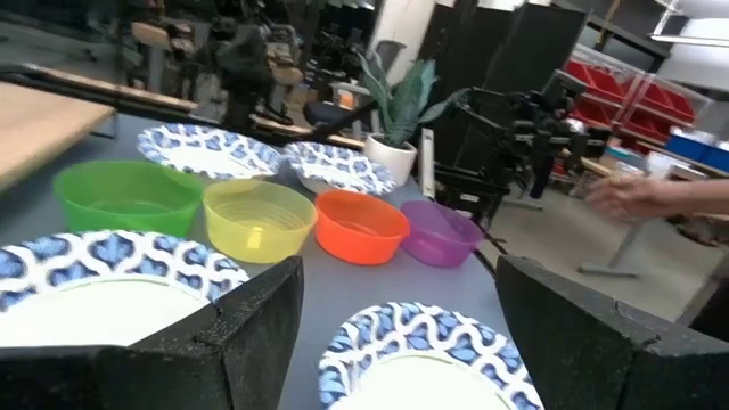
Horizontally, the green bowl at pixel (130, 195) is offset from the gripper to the left.
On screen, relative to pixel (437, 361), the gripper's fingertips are higher.
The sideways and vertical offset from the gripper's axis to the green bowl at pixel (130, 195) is 27.4 centimetres to the left and 6.8 centimetres down.
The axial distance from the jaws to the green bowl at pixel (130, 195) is 28.8 centimetres.
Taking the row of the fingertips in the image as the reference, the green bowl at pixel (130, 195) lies above it.
